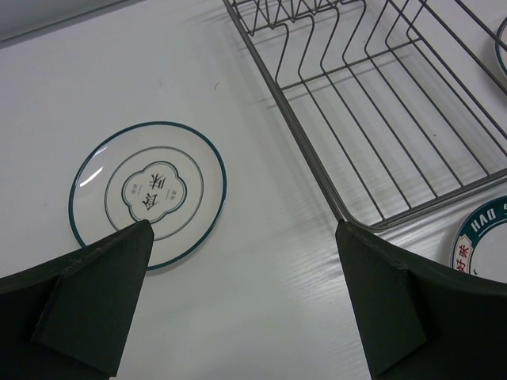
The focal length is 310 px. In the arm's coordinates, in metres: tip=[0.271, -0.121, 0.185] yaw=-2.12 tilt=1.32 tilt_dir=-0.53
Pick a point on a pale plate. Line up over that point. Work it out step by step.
Pale plate: at (151, 191)
Spot straight below the gripper: (263, 287)
Error right in the image ≈ -0.127 m
Error up in the image ≈ 0.110 m
Image right, in the arm's axes = (cos(yaw), sin(yaw)) = (cos(-2.12), sin(-2.12)) = (-0.522, -0.853)
Image up, in the arm's axes = (-sin(yaw), cos(yaw)) = (0.853, -0.522)
Move = error right × image right + error up × image up = -0.127 × (-0.522, -0.853) + 0.110 × (0.853, -0.522) = (0.160, 0.051) m
Goal = tip + move = (0.271, -0.121) + (0.160, 0.051) = (0.431, -0.070) m
Length of the move = √(0.160² + 0.051²) = 0.168 m
Lined up before moving (within 0.02 m)? 0.168 ≥ 0.02, so no
